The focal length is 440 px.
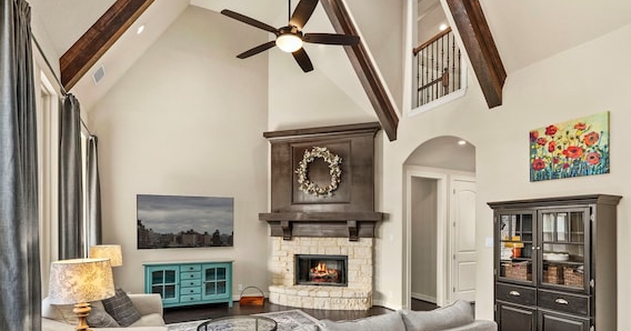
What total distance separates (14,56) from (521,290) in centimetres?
452

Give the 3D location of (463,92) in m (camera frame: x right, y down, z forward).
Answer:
(1.92, -0.94, 5.67)

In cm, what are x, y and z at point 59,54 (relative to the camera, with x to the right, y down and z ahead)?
(-236, -102, 399)

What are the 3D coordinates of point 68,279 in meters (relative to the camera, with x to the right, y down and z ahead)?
(-1.50, 0.69, 2.66)

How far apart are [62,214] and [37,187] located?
151cm

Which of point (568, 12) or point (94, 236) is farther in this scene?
point (94, 236)

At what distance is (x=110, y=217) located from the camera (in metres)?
6.72

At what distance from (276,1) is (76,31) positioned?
3.95m

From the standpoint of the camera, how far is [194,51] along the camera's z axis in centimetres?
752

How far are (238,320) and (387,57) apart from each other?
4210 millimetres

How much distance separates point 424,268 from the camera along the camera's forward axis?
26.3 ft

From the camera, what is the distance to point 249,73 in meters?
8.00

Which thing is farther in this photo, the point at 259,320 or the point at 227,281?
the point at 227,281

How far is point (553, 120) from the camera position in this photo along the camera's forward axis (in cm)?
451

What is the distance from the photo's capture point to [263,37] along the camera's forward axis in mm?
8152

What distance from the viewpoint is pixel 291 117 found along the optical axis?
796 cm

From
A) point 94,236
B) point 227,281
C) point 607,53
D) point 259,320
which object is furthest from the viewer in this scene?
point 227,281

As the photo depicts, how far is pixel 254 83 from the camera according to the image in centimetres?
804

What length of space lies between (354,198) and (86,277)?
5029 millimetres

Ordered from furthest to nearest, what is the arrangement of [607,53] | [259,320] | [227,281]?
[227,281] > [259,320] > [607,53]

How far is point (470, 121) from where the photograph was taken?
5578 mm

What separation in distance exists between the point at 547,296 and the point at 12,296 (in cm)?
414

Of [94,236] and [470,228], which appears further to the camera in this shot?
[470,228]
